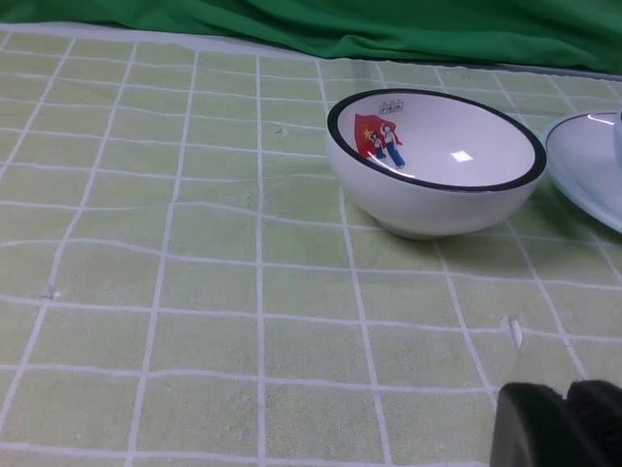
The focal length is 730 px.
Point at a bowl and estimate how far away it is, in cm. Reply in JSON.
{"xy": [436, 162], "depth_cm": 41.8}
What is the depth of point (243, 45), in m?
0.60
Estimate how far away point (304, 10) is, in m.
0.60
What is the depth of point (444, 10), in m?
0.60
